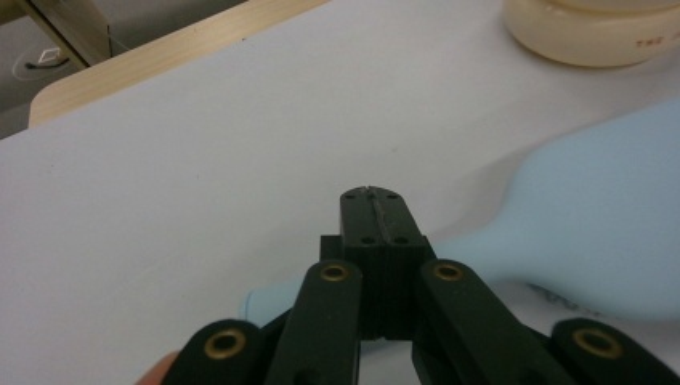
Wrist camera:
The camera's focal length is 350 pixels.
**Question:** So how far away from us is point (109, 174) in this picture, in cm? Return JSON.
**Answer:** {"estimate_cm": 22.7}

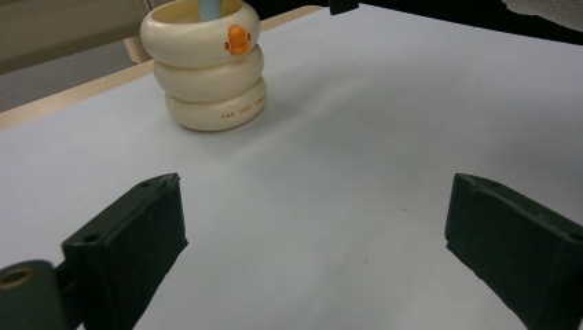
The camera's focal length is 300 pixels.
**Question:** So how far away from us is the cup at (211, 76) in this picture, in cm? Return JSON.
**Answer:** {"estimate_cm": 25.2}

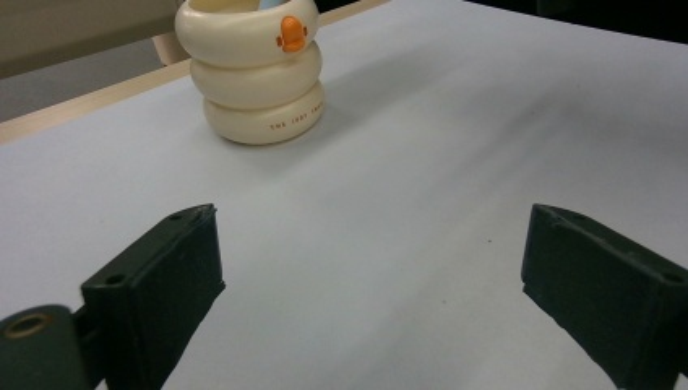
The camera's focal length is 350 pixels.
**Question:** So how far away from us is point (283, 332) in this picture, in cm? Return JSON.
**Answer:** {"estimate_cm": 18.0}

